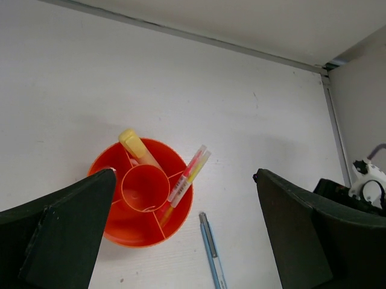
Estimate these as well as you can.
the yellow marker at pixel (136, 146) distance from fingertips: 18.4 cm
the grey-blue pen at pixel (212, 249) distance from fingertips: 32.5 cm
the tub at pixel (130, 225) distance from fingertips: 22.8 cm
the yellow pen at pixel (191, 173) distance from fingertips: 19.2 cm
